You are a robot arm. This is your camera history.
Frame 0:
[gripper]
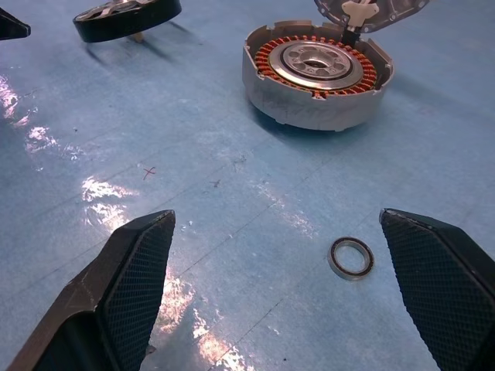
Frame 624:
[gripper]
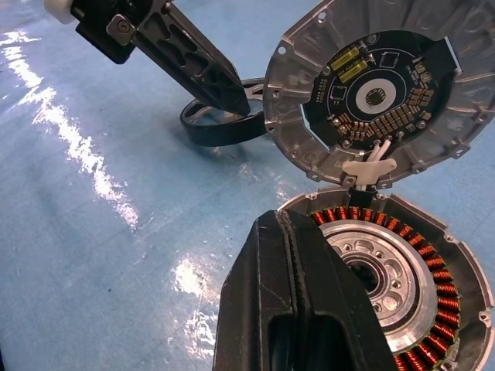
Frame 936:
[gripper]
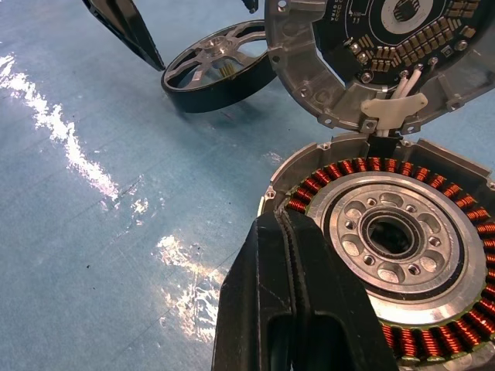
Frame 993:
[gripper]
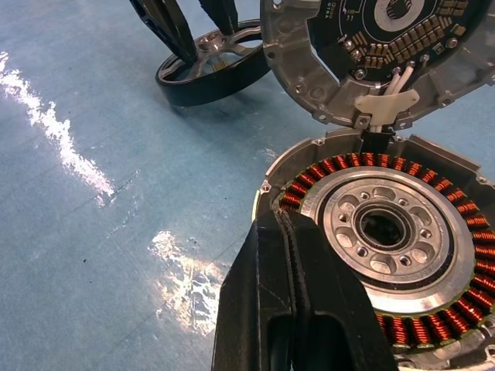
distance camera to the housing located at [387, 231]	0.121 meters.
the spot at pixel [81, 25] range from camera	0.299 meters.
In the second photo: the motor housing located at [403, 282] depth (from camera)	0.132 meters.
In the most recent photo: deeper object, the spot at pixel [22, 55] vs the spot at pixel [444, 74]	The spot at pixel [22, 55].
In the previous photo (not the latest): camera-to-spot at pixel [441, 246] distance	0.107 meters.
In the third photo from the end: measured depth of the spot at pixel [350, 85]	0.129 meters.
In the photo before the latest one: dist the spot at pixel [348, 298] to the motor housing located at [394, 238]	0.069 meters.
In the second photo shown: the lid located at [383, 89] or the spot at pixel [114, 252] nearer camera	The lid located at [383, 89].
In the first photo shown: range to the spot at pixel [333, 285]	0.138 meters.
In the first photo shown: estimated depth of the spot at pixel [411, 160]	0.193 meters.
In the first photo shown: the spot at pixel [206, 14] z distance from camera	0.310 meters.
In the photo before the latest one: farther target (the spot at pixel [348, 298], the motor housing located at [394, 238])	The motor housing located at [394, 238].
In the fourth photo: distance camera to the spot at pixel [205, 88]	0.174 meters.
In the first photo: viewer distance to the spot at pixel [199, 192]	0.167 meters.
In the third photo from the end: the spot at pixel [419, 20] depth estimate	0.105 meters.
